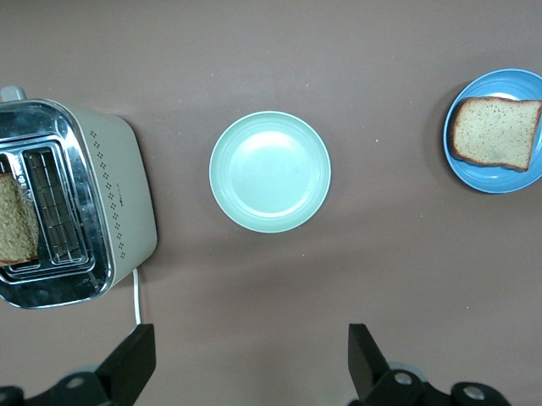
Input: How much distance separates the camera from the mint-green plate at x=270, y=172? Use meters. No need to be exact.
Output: 0.56m
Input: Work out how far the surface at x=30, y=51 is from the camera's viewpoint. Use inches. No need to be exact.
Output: 21in
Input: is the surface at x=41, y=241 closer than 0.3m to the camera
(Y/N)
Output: N
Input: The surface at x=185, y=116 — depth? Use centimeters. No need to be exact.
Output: 55cm
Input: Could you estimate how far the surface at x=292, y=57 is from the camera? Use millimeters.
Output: 533mm
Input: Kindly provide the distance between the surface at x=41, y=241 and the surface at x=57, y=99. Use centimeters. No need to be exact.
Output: 28cm
